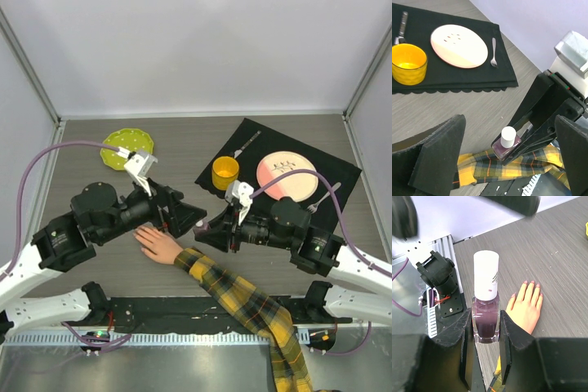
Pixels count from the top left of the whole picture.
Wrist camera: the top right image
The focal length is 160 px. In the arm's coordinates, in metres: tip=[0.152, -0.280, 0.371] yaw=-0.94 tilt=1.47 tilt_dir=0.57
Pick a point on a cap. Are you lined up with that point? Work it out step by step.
Cap: at (508, 137)
Where the gripper would land if lowered straight down: (448, 172)
Error right in the image ≈ 0.011 m
Error up in the image ≈ -0.008 m (measured in the arm's xy plane; from this camera angle, the point appears above the landing spot)
Image right, in the arm's axes = (cos(yaw), sin(yaw)) = (cos(-0.94), sin(-0.94)) = (0.590, -0.808)
Image up, in the arm's axes = (-sin(yaw), cos(yaw)) = (0.808, 0.590)
Move = error right × image right + error up × image up = 0.011 × (0.590, -0.808) + (-0.008) × (0.808, 0.590) = (0.000, -0.014) m
Goal = tip + move = (0.152, -0.280) + (0.000, -0.014) = (0.152, -0.294) m
Length of the move = √(0.000² + (-0.014)²) = 0.014 m
Lined up (within 0.02 m)? 0.014 < 0.02, so yes
